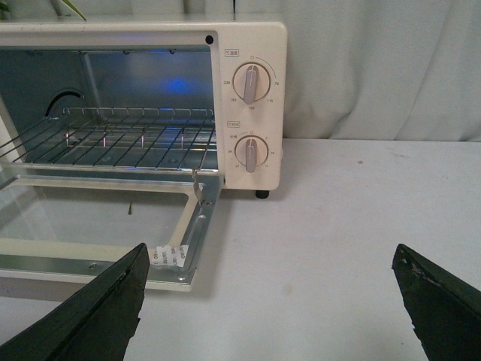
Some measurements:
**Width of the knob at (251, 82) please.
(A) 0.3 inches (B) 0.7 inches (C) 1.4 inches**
(C) 1.4 inches

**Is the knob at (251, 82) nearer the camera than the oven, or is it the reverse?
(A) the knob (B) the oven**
(A) the knob

